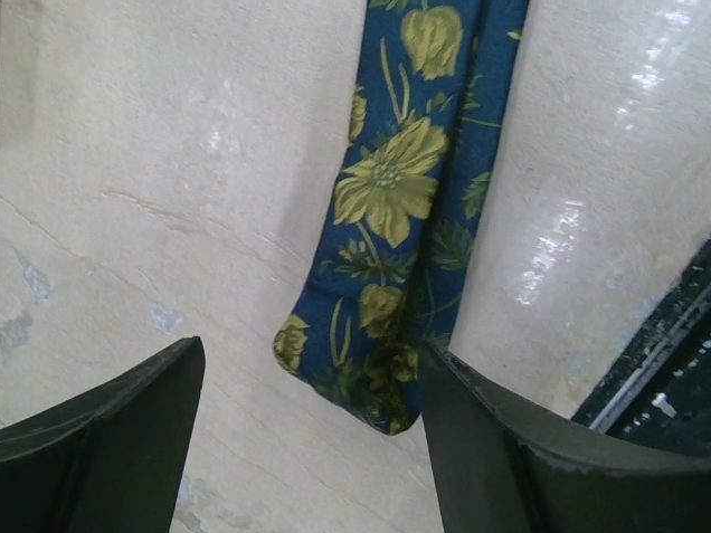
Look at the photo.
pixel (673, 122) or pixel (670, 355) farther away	pixel (670, 355)
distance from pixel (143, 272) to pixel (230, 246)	4.7 cm
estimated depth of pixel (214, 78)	17.6 cm
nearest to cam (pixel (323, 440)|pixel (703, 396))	pixel (703, 396)
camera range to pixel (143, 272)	21.4 cm
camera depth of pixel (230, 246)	20.1 cm
